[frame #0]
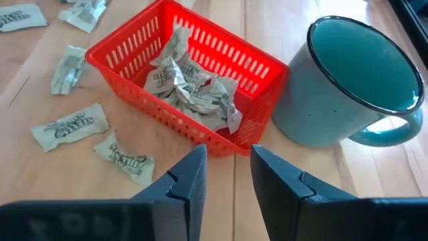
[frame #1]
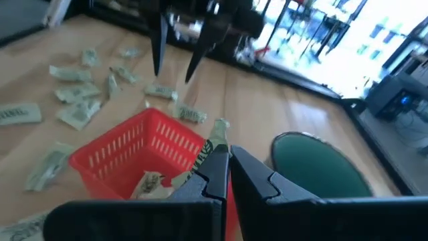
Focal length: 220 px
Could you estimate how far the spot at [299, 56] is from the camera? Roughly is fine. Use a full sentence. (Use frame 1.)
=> The camera sees the spot at [299, 56] at a depth of 149 inches.
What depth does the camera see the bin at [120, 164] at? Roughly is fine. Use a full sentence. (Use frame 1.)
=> Seen from the camera, the bin at [120, 164] lies at a depth of 10 inches.
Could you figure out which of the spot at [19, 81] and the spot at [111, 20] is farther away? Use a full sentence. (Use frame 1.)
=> Of the pair the spot at [19, 81] and the spot at [111, 20], the one farther out is the spot at [111, 20].
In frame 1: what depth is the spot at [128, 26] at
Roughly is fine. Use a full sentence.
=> The z-distance from the camera to the spot at [128, 26] is 21 inches.
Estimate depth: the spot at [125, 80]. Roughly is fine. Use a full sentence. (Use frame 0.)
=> The picture puts the spot at [125, 80] at a depth of 7 inches.
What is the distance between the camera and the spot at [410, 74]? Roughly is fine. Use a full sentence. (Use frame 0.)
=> The spot at [410, 74] is at a depth of 8 inches.
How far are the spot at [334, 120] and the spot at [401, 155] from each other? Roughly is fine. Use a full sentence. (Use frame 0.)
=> Taking depth into account, the spot at [334, 120] and the spot at [401, 155] are 7 inches apart.
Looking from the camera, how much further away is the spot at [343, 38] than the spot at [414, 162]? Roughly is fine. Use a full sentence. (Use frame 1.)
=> Relative to the camera, the spot at [343, 38] is deeper than the spot at [414, 162] by 64 inches.
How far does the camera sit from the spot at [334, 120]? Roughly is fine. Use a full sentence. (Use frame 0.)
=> The picture puts the spot at [334, 120] at a depth of 8 inches.
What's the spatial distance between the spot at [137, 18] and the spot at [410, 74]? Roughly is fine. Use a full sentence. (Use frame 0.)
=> The estimated distance from the spot at [410, 74] to the spot at [137, 18] is 10 inches.
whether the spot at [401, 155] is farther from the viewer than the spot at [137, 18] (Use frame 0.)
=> yes
